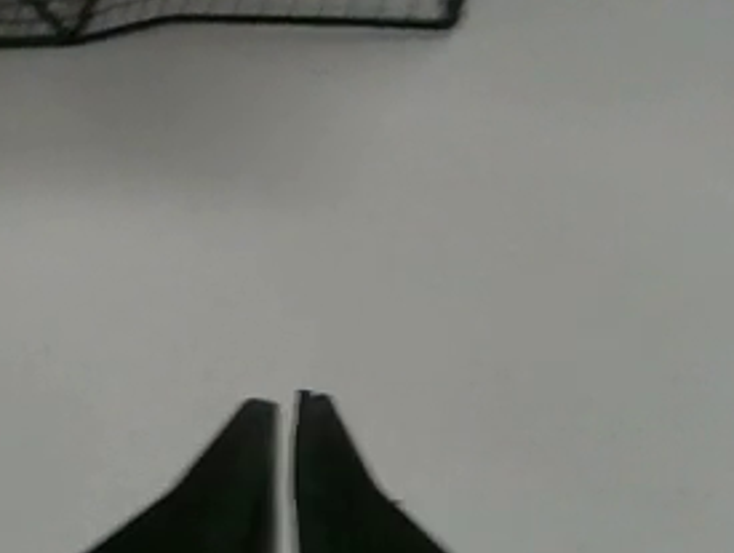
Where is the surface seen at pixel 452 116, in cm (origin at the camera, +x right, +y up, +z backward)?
(3.5, 6.7, -44.1)

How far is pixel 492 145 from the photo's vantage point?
428 millimetres

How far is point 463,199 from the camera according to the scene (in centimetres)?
42.2

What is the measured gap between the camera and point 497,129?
0.430 m

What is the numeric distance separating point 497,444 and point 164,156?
0.716 feet

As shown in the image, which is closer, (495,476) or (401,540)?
(401,540)

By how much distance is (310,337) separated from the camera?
16.62 inches

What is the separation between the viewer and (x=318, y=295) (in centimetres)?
42.9

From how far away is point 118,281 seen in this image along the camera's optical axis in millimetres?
472

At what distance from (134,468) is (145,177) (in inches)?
5.56

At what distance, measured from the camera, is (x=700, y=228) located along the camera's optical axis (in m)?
0.380

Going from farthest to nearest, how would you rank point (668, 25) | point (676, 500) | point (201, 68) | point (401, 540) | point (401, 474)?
point (201, 68) > point (668, 25) > point (401, 474) > point (676, 500) > point (401, 540)

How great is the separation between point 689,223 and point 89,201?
0.276m

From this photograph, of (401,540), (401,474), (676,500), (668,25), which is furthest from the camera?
(668,25)

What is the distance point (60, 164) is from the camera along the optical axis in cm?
51.8

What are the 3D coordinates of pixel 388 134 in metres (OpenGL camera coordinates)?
(0.009, 0.060, -0.449)

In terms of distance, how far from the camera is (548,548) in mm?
354

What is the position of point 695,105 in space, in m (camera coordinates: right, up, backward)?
(0.123, 0.064, -0.402)

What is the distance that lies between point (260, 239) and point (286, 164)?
0.037 metres

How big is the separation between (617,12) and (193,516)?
37.8 centimetres

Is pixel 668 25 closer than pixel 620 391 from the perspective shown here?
No

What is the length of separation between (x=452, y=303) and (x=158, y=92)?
0.653 ft
